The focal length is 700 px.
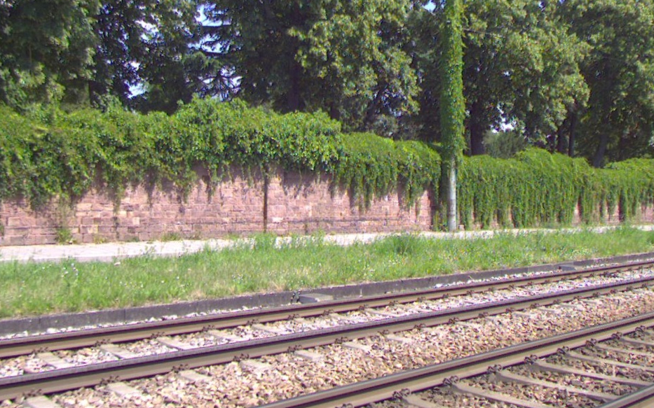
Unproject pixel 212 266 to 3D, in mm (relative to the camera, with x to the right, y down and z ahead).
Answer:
(-1821, 946, 10942)

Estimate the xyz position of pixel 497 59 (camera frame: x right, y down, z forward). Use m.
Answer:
(7.44, -6.12, 30.83)

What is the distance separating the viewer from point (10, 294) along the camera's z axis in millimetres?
7861

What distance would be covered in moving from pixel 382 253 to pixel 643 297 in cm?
457

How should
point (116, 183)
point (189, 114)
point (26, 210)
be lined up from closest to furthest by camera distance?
point (26, 210) → point (116, 183) → point (189, 114)

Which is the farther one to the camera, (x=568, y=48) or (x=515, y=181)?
(x=568, y=48)

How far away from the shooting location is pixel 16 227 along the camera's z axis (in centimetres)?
1492

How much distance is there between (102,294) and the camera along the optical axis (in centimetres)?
826

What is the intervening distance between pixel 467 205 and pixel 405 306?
54.6 feet

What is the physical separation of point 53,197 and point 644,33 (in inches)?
1367

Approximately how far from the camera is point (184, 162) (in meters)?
17.6

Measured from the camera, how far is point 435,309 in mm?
9498

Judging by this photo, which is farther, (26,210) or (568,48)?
(568,48)

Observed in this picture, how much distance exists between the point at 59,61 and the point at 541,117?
77.6 feet

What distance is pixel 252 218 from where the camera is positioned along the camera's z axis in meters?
19.3

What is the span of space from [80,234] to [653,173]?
3023 centimetres

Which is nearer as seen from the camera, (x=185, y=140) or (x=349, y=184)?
(x=185, y=140)

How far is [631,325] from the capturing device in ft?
27.9

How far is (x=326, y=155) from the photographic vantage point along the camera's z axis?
20.6 meters

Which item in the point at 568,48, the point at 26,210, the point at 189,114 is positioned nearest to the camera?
the point at 26,210

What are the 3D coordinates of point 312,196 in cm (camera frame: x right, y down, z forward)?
(-44, -21, 2080)

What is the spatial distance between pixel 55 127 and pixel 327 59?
11.4 meters

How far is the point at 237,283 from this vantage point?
31.6ft
